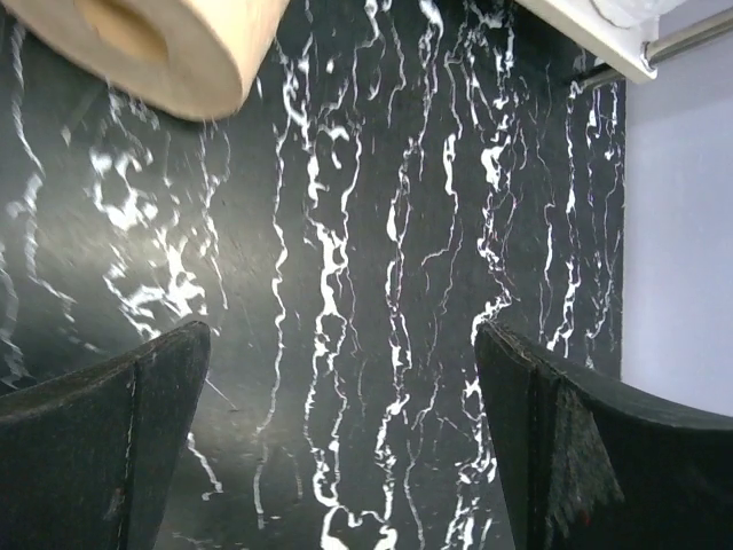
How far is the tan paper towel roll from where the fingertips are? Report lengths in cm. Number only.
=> 15.0
